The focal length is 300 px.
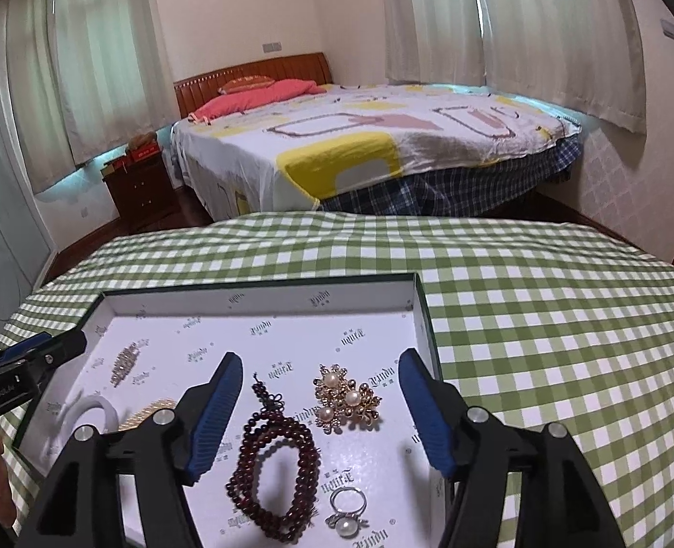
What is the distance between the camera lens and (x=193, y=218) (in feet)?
5.697

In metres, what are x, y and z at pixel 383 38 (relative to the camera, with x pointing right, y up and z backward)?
(0.368, 1.686, -1.618)

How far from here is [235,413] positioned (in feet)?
0.582

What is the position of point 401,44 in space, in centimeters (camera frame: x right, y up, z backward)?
(44.2, 148.3, -146.1)

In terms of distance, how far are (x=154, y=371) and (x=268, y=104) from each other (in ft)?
6.334

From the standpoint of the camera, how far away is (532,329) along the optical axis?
202 millimetres

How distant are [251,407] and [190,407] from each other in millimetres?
117

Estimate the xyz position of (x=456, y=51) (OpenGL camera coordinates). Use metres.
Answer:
(0.674, 1.222, -1.190)

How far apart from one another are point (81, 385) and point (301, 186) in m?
0.389

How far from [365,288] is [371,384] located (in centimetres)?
7.4

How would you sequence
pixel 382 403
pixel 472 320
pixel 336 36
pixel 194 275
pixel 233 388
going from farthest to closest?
1. pixel 336 36
2. pixel 194 275
3. pixel 472 320
4. pixel 382 403
5. pixel 233 388

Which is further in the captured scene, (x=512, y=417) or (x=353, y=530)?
(x=512, y=417)

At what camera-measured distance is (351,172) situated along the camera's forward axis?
1.520 ft

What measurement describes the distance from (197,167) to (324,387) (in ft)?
3.805

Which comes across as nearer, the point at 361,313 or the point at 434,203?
the point at 361,313

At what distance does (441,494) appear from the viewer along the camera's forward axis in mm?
109

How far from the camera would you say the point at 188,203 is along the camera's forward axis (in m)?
1.938

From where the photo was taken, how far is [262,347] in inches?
8.74

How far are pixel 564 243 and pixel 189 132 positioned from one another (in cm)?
157.2

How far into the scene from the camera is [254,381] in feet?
0.647

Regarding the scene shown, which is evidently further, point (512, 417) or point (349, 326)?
point (349, 326)

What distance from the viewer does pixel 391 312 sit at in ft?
0.770

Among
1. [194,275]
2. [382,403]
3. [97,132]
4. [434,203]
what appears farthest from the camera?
[97,132]
